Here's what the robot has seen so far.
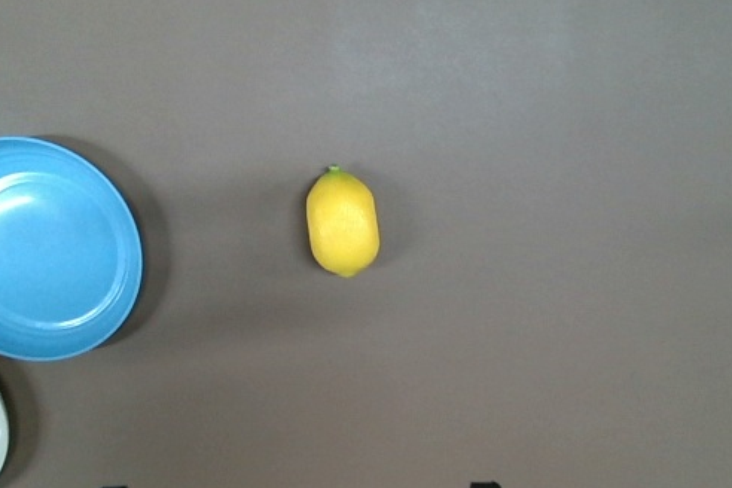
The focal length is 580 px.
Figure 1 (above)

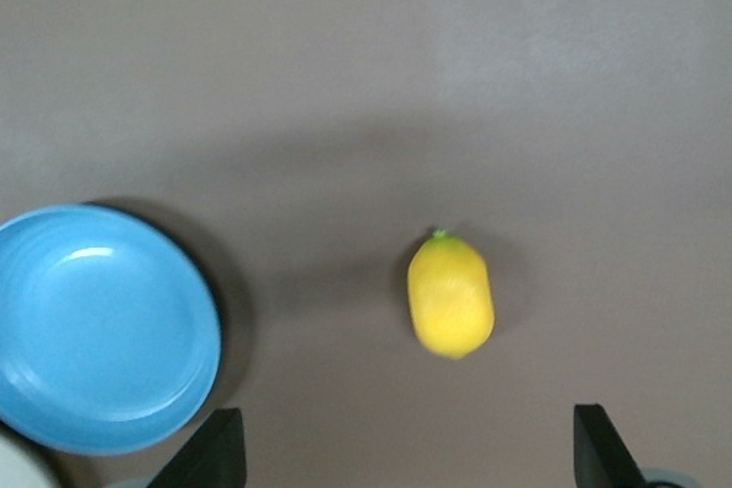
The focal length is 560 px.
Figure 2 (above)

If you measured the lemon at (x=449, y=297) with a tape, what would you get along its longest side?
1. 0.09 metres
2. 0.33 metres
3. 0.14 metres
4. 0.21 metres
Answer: 1. 0.09 metres
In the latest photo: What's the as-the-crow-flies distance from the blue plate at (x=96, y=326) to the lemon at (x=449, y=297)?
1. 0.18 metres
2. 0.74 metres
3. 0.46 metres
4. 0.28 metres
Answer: 4. 0.28 metres
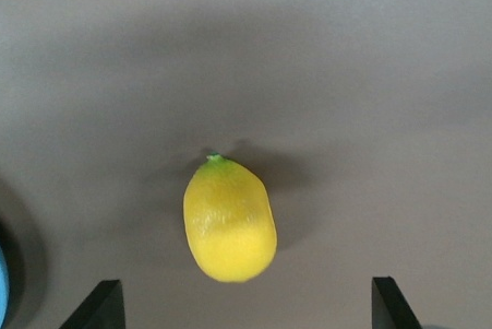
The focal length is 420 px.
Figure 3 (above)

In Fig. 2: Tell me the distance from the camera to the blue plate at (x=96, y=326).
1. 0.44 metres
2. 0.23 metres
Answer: 1. 0.44 metres
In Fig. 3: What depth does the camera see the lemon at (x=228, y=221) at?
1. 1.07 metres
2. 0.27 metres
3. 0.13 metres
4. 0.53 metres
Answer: 2. 0.27 metres
